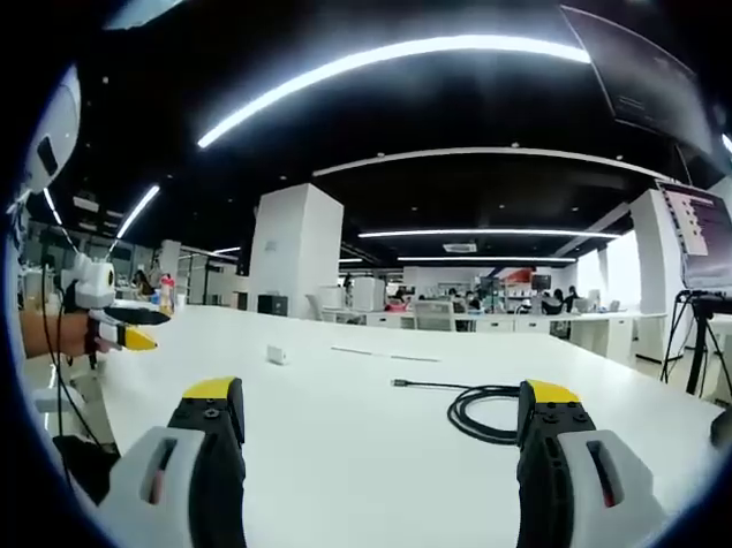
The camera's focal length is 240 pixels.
Between the surface at (448, 220) and the surface at (424, 88), the one more in the foreground is the surface at (424, 88).
Between the surface at (428, 118) and the surface at (546, 223), the more distant from the lens is the surface at (546, 223).
Of the pair the surface at (179, 348) and the surface at (254, 329), the one farther out is the surface at (254, 329).
In camera coordinates, the surface at (308, 267) has a depth of 3.50 m.
